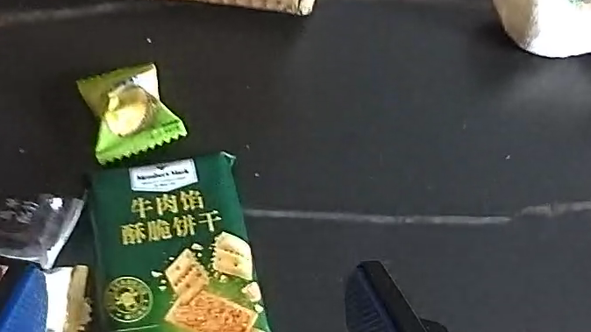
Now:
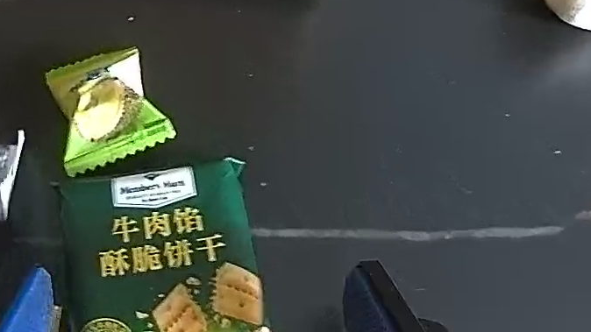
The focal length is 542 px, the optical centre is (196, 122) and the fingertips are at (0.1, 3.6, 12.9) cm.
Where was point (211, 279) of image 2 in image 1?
[211, 245]
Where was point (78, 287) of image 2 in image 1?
[103, 253]
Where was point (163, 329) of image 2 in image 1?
[174, 284]
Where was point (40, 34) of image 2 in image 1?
[71, 49]
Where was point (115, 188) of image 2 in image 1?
[132, 176]
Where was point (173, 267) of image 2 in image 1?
[180, 236]
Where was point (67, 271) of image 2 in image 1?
[96, 240]
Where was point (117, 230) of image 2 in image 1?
[135, 208]
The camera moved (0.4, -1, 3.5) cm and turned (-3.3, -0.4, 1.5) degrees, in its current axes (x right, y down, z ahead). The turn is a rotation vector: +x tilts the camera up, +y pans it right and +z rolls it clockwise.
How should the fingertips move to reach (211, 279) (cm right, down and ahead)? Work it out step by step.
Same point in image 1: (211, 245)
Lens distortion: small
With the camera's turn undone = (211, 245) rotated by (3.3, 0.4, -1.5) degrees = (217, 212)
Shift in y = 212 - 279 = -67 px
Pixels from centre = 212 - 122 = 90 px
Depth = (focal length · move down - pixels from centre · move ahead) / shift = (542 · (-1) - 90 · 3.5) / (-67) = (-542 - 315) / (-67) = -857 / (-67) = 12.8 cm
Right of the camera = (x - centre x) · depth / focal length = (211 - 196) · 12.8 / 542 = 0.4 cm
Down from the camera = (y - centre y) · depth / focal length = (279 - 122) · 12.8 / 542 = 3.7 cm
Offset = (right, down, depth) - fingertips = (0.4, 3.7, 12.8) - (0.1, 3.6, 12.9) = (0.3, 0.1, -0.1) cm
Would the fingertips close on that exact spot? yes
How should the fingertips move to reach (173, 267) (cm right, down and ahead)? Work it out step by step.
Same point in image 1: (180, 236)
Lens distortion: small
With the camera's turn undone = (180, 236) rotated by (3.3, 0.4, -1.5) degrees = (186, 204)
Shift in y = 204 - 267 = -63 px
Pixels from centre = 204 - 122 = 82 px
Depth = (focal length · move down - pixels from centre · move ahead) / shift = (542 · (-1) - 82 · 3.5) / (-63) = (-542 - 287) / (-63) = -829 / (-63) = 13.2 cm
Right of the camera = (x - centre x) · depth / focal length = (173 - 196) · 13.2 / 542 = -0.6 cm
Down from the camera = (y - centre y) · depth / focal length = (267 - 122) · 13.2 / 542 = 3.5 cm
Offset = (right, down, depth) - fingertips = (-0.6, 3.5, 13.2) - (0.1, 3.6, 12.9) = (-0.7, -0.1, 0.3) cm
Would the fingertips close on that exact spot? yes
